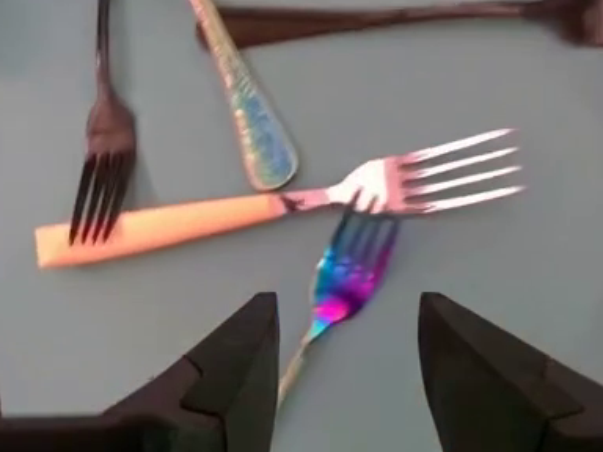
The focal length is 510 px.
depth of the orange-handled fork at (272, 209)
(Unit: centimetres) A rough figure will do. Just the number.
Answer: 20
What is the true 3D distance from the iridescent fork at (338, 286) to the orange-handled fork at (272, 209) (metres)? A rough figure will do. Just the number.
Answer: 0.04
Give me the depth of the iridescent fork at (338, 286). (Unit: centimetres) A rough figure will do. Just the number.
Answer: 20
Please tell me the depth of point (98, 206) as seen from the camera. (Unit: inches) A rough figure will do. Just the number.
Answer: 9
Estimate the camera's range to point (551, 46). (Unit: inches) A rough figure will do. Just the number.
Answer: 7
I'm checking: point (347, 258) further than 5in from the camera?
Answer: Yes
